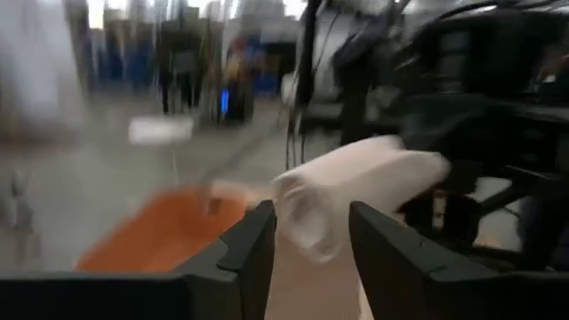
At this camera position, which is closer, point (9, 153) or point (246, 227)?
point (246, 227)

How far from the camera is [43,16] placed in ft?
11.14

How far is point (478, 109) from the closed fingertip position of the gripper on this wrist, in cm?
16.6

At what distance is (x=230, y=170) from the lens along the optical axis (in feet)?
9.62

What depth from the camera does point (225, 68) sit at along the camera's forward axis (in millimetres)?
3997

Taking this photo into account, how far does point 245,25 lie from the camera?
3.84m

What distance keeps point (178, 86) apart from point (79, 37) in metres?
1.35

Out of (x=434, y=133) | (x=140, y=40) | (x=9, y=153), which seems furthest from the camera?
(x=140, y=40)

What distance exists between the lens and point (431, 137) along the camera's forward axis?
7.92 inches

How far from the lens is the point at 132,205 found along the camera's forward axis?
2230 mm

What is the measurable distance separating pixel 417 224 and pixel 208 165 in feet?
9.56

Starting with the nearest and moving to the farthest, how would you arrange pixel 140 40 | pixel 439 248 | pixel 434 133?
1. pixel 439 248
2. pixel 434 133
3. pixel 140 40

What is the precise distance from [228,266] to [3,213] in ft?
9.33

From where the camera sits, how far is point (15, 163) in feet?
9.29

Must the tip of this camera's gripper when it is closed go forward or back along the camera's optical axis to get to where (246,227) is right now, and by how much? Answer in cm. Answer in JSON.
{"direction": "back", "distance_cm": 2.9}

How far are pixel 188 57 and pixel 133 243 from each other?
3874 mm

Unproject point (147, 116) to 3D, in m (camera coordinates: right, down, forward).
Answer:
(-2.038, -0.680, 4.173)

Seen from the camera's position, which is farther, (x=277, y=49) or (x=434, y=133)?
(x=277, y=49)

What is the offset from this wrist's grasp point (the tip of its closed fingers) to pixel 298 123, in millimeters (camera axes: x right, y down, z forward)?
(26, -148, 832)

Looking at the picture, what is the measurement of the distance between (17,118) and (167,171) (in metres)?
2.18

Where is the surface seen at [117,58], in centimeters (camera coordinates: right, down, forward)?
(-230.9, -142.5, 389.2)

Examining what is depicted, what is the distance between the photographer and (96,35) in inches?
148.96

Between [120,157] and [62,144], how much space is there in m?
0.92

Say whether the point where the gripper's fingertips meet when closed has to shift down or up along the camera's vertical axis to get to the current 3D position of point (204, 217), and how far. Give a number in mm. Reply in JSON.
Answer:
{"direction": "down", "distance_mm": 95}

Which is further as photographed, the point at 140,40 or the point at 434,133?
the point at 140,40

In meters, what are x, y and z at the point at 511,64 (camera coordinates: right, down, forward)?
(0.155, -0.068, 0.197)

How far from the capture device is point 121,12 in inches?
146.84
